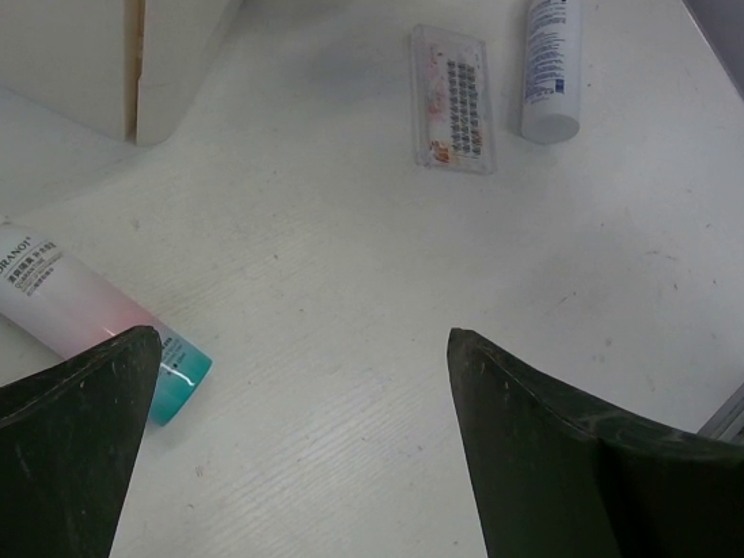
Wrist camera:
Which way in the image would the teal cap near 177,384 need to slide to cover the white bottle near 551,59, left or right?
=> right
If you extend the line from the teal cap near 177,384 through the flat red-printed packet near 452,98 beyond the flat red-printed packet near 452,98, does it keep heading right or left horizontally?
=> right
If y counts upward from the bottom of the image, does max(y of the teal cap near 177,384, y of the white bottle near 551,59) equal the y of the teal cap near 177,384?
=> no
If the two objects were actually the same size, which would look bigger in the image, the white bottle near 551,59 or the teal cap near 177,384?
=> the teal cap
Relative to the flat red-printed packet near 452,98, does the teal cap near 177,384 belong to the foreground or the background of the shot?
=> the foreground
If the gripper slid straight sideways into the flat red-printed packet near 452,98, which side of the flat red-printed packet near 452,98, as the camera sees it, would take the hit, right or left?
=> left
